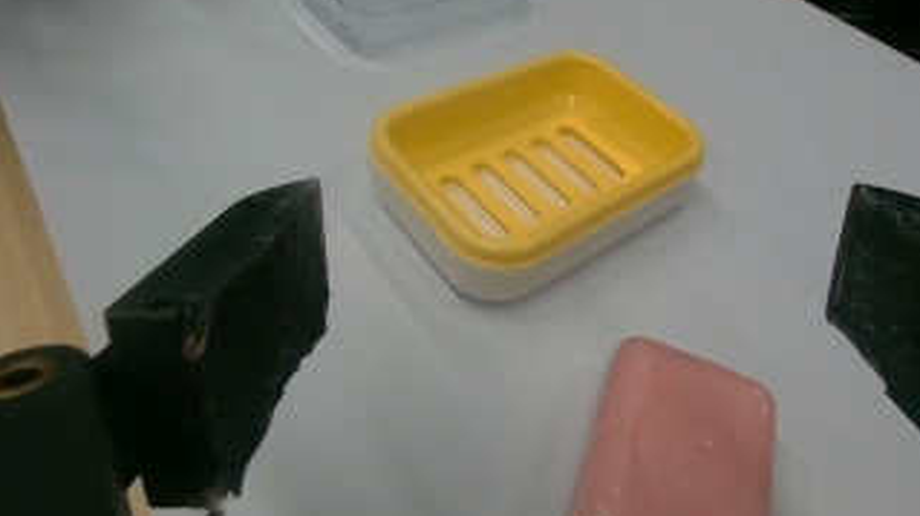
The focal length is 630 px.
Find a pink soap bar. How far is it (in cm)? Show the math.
Location: (679, 442)
Endpoints: (589, 435), (774, 435)
Apparent size = 774 - 589 = 185 px
Real size: about 5.6 cm
Distance from the camera = focal length * real size / apparent size = 630 * 5.6 / 185 = 19.1 cm
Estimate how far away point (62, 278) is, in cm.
22.7
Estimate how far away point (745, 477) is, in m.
0.177
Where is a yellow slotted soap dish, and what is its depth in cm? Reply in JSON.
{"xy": [540, 171], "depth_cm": 28.5}
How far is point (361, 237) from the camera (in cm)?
25.8
